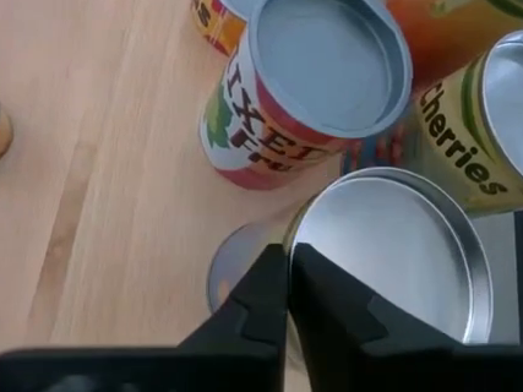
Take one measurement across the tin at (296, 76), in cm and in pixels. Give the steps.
Physical size: about 9.8 cm
Edges: (199, 129), (395, 24)
Size in the image = sqrt((395 - 199)^2 + (129 - 24)^2) = 222 px
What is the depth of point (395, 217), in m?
0.135
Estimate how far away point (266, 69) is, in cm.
13.2
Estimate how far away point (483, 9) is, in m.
0.167
